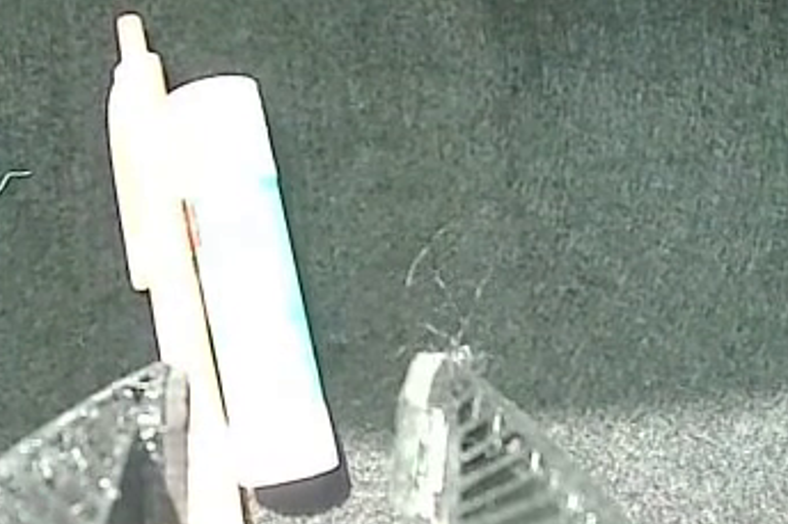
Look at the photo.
### What would a ruler say the white glue stick is, lengthwise (cm)? A rough figure will do. Format: JSON
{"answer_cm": 9}

### how wide would u say the white glue stick is
Measure in cm. A rough figure will do. Format: JSON
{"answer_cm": 2}

### What's the depth to the white glue stick (cm)? A rough figure will do. Format: JSON
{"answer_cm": 22}

